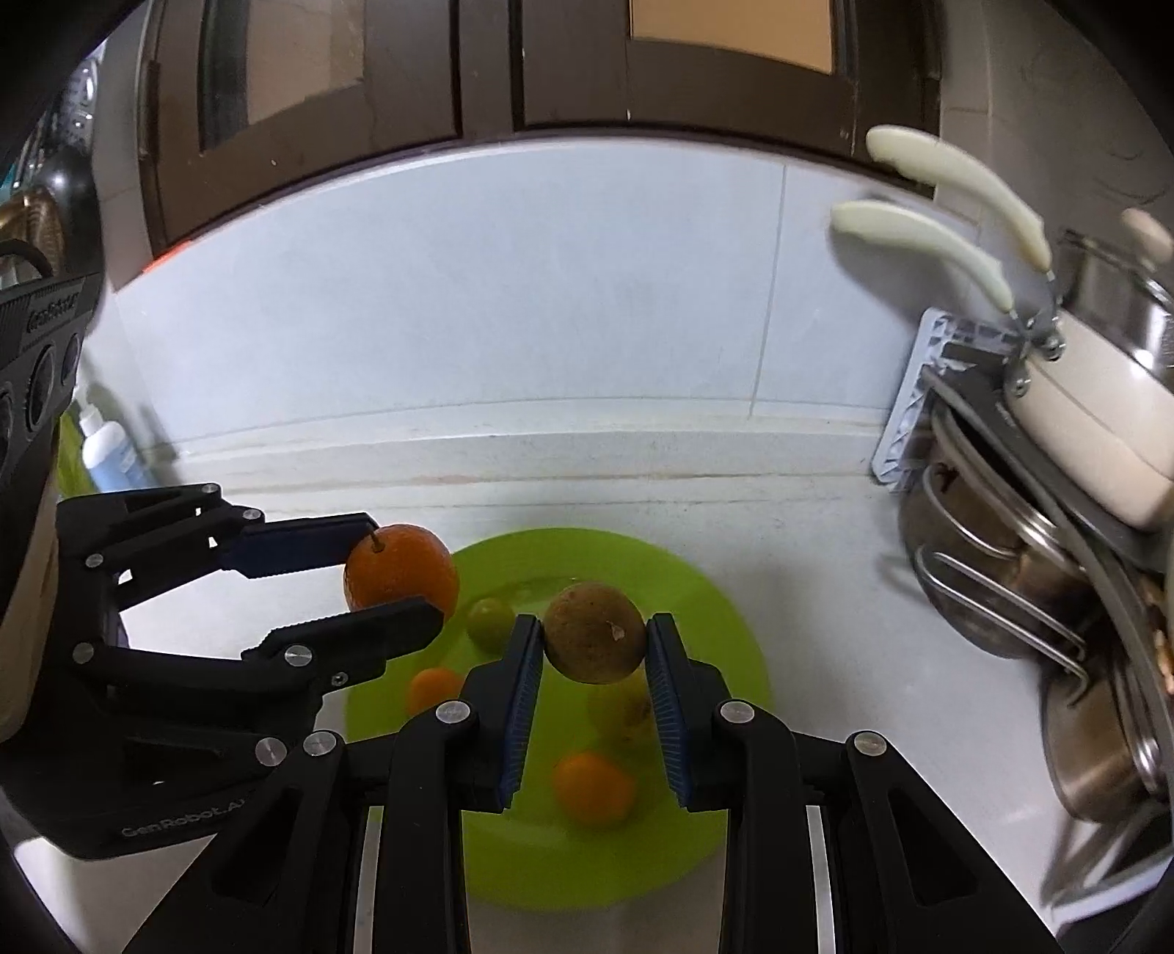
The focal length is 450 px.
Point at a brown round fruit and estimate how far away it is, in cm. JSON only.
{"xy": [596, 641], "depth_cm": 10.8}
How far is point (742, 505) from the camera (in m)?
0.33
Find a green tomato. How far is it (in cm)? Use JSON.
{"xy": [491, 617], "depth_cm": 23.0}
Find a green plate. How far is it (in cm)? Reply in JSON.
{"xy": [532, 859], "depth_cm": 15.1}
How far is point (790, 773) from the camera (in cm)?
5.9
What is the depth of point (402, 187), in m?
0.21
